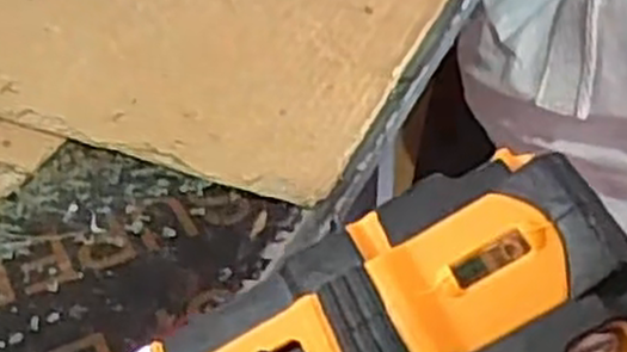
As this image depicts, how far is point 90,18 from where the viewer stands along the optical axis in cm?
71.2

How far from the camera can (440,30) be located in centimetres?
66.3

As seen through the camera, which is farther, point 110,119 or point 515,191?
point 110,119

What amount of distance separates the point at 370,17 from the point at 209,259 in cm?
25.6

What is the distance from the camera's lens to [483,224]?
0.20 meters

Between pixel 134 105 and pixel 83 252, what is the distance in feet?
0.41

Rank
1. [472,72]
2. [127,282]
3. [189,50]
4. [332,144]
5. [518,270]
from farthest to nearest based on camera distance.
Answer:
[472,72] > [189,50] > [332,144] > [127,282] > [518,270]

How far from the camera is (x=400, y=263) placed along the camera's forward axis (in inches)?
7.81

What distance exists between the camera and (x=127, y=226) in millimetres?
534

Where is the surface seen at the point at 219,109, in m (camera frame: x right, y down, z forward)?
(-0.060, -0.042, 0.601)

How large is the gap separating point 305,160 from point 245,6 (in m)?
0.18

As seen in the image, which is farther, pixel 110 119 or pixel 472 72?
pixel 472 72

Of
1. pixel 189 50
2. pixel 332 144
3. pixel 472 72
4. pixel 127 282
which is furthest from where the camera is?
pixel 472 72

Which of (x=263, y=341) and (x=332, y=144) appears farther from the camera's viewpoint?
(x=332, y=144)

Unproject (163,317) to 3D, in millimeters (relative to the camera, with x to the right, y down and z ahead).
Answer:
(-76, 72, 484)

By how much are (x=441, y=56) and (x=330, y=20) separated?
8.8 cm

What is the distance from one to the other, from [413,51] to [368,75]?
37mm

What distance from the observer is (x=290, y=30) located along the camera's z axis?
680 millimetres

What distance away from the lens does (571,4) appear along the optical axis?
37.67 inches

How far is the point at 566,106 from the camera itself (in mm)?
983

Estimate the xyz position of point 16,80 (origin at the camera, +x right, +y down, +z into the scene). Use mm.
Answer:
(-203, -65, 633)

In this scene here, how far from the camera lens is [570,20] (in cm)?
96.0

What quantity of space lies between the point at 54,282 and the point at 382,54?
0.28 metres
